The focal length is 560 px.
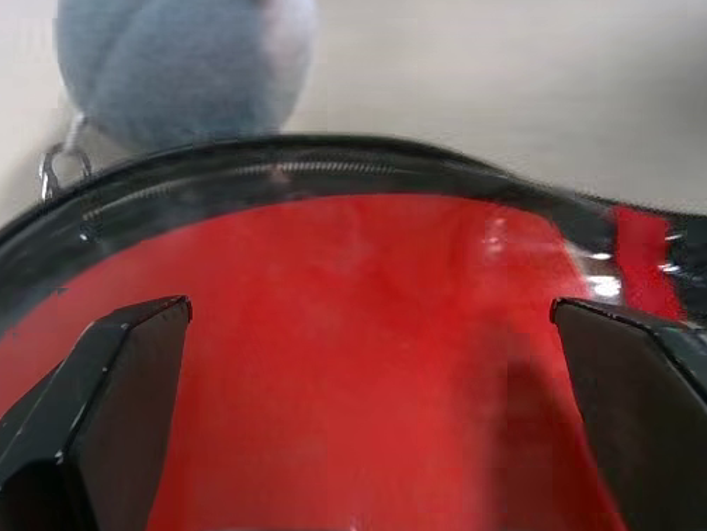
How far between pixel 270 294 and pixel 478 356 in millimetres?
46

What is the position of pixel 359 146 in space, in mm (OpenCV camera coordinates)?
(1, -30, 140)

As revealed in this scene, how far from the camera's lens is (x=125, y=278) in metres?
0.121

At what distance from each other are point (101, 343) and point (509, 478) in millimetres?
72

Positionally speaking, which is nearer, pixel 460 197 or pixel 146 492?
pixel 146 492

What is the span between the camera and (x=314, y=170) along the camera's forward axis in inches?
5.43

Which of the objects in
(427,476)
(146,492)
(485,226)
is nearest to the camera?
(146,492)

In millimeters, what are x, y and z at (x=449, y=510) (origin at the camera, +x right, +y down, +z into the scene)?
(16, 42, 96)

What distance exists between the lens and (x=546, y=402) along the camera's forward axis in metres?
0.110

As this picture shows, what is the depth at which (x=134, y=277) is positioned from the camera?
12.1 centimetres

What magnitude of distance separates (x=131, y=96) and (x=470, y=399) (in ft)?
0.390

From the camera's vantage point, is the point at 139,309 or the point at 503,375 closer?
the point at 139,309

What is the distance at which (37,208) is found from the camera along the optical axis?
0.127 meters

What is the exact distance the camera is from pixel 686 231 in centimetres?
13.4

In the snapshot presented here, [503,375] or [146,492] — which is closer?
[146,492]

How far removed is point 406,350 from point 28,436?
0.250 feet

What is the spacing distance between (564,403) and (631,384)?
3.1 cm

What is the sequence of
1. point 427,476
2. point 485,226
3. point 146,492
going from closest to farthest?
point 146,492 → point 427,476 → point 485,226

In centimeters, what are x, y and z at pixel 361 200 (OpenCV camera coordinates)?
(0.2, -1.6, 13.4)

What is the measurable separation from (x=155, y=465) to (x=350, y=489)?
0.035 m

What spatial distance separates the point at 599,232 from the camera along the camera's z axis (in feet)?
0.445

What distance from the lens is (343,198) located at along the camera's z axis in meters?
0.134

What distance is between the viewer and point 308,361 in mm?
115
